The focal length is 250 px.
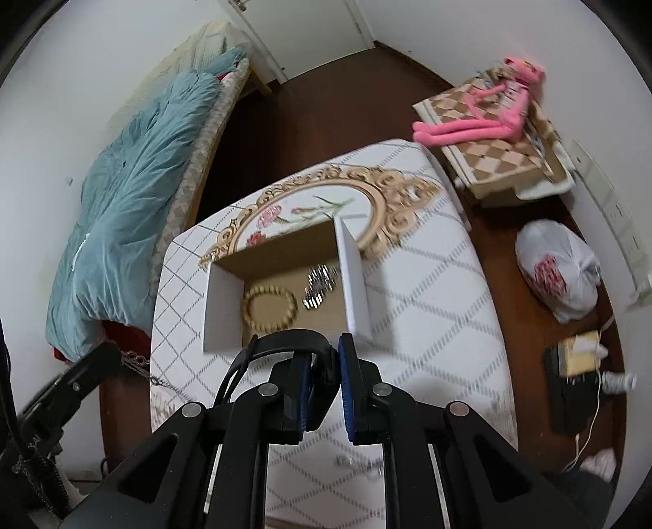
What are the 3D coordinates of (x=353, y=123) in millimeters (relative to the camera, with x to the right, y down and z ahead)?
(148, -775, 1093)

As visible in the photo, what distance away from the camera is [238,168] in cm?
134.8

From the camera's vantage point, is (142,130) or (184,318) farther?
(142,130)

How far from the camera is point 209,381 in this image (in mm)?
318

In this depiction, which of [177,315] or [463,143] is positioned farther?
[463,143]

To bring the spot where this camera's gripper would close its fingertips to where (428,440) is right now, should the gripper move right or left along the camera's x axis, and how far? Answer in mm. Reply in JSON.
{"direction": "right", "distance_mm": 31}

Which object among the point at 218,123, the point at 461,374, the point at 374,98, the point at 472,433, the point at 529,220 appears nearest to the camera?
the point at 472,433

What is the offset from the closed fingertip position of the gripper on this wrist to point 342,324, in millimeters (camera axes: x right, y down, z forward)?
(19, 16, 142)

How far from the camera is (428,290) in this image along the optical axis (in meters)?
0.247

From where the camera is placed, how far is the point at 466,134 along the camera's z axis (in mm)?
533

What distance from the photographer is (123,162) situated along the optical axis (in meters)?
1.185

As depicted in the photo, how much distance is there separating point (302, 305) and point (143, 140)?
1.631 m

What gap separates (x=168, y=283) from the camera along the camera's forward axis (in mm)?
451

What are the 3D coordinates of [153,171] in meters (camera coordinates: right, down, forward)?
(-0.477, -0.293, 0.537)

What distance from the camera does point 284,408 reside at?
68mm

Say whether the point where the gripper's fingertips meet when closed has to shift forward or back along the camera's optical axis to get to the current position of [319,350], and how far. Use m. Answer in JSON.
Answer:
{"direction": "back", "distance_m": 0.028}

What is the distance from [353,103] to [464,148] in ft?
3.005

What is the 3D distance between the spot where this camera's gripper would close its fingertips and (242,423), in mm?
74

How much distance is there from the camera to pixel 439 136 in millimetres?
573

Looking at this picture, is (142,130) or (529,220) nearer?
(529,220)

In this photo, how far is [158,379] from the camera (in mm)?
366

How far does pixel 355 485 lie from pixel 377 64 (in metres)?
2.095

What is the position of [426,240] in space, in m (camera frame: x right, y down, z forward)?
(0.116, -0.042, 0.268)

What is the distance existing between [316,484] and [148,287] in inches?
19.82

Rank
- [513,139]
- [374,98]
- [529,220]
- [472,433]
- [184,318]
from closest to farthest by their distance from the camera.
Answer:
[472,433] → [184,318] → [513,139] → [529,220] → [374,98]

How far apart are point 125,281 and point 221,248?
24.3cm
